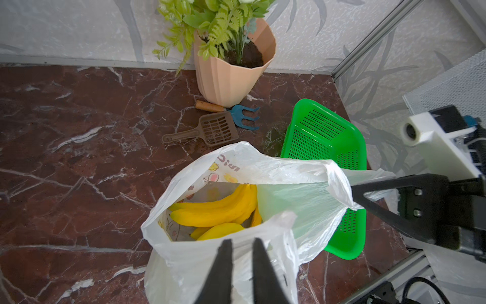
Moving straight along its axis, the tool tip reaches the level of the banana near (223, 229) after one hundred seventy-one millimetres.
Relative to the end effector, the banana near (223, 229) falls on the left.
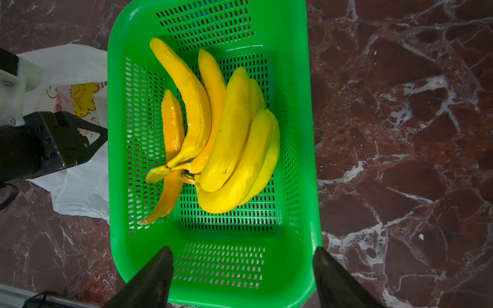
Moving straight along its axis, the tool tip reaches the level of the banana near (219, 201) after one hundred four millimetres.
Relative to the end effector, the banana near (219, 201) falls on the left.
